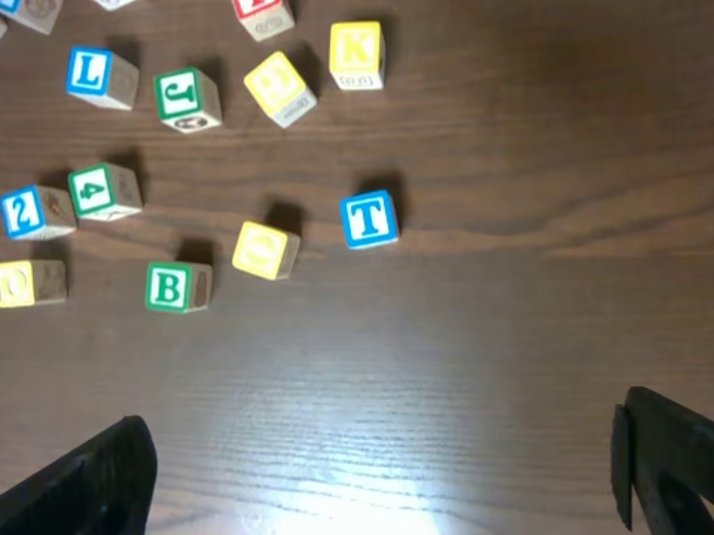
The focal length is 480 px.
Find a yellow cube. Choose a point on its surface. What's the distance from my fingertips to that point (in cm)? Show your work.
Where the fingertips would meet: at (369, 442), depth ≈ 9.5 cm
Yellow cube: at (264, 247), depth ≈ 29.9 cm
Ahead = object depth - fingertip depth = 29.9 - 9.5 = 20.4 cm
Right of the fingertips ≈ -6.5 cm
Down from the fingertips ≈ -4.6 cm
Total distance = sqrt(ahead^2 + right^2 + down^2) = sqrt(20.4^2 + (-6.5)^2 + (-4.6)^2) = 21.9 cm
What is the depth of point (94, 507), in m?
0.078
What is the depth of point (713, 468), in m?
0.069
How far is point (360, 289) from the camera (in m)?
0.321
